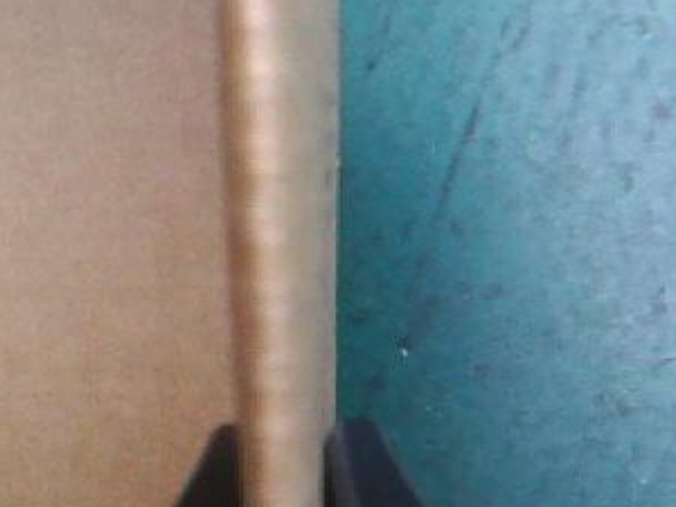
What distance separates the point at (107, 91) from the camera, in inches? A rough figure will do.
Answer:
7 inches
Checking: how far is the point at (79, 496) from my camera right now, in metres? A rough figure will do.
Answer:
0.18 metres
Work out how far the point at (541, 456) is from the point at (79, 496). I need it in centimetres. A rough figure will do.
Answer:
9 centimetres
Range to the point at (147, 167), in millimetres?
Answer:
177 millimetres
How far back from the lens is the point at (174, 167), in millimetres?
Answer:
177 millimetres
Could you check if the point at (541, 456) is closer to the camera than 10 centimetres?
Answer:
no
